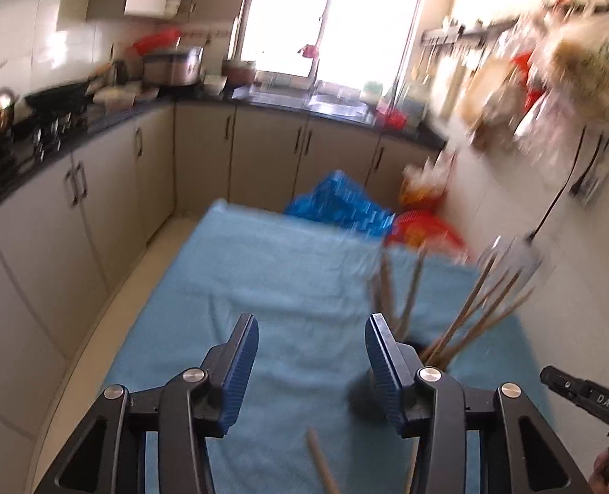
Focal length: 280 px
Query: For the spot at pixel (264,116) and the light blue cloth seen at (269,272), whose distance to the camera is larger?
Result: From the camera's viewpoint, the farther of the spot at pixel (264,116) and the light blue cloth seen at (269,272) is the spot at pixel (264,116).
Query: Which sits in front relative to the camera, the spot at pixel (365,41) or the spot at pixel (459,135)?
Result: Of the spot at pixel (365,41) and the spot at pixel (459,135), nearest the camera position is the spot at pixel (459,135).
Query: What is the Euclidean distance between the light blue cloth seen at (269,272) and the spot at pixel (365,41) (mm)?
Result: The straight-line distance between the light blue cloth seen at (269,272) and the spot at pixel (365,41) is 1782 millimeters.
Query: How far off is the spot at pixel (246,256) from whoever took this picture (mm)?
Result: The camera's distance to the spot at pixel (246,256) comes out to 476 millimeters.
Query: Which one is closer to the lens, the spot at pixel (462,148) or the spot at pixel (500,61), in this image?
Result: Out of the spot at pixel (462,148) and the spot at pixel (500,61), closest to the camera is the spot at pixel (500,61).
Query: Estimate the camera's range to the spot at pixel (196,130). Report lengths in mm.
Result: Seen from the camera, the spot at pixel (196,130) lies at a depth of 1334 millimeters.
